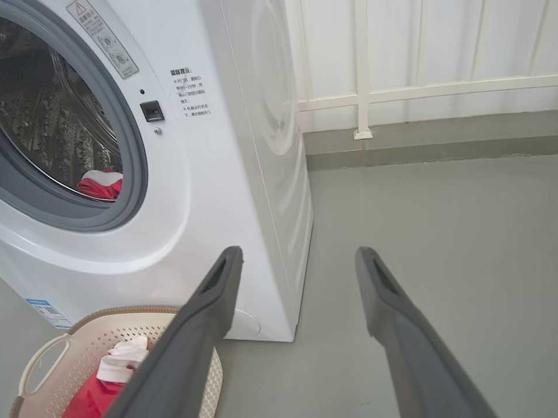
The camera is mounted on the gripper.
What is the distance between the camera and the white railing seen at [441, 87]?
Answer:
roughly 110.6 cm
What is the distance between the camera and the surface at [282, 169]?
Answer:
roughly 51.6 cm
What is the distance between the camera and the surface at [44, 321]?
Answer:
roughly 76.2 cm
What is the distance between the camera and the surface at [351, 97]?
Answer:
roughly 119.5 cm
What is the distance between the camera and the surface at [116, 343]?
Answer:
roughly 57.6 cm
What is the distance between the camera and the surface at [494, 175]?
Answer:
roughly 94.4 cm
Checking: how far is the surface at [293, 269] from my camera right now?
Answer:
roughly 58.3 cm
